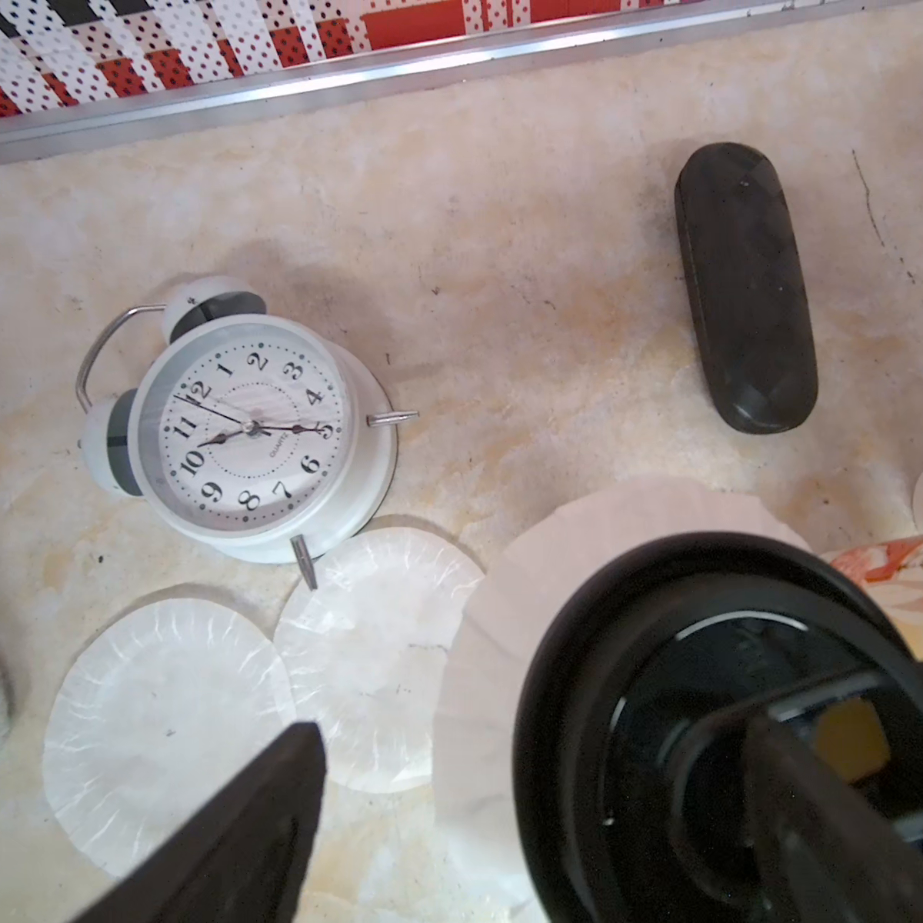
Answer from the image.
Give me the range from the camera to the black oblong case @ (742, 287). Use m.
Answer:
The black oblong case @ (742, 287) sits about 0.28 m away.
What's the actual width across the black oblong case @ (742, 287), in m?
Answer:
Best guess: 0.06 m.
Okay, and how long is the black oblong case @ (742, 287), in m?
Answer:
0.16 m, roughly.
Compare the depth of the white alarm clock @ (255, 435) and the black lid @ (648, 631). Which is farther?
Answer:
Farther: the white alarm clock
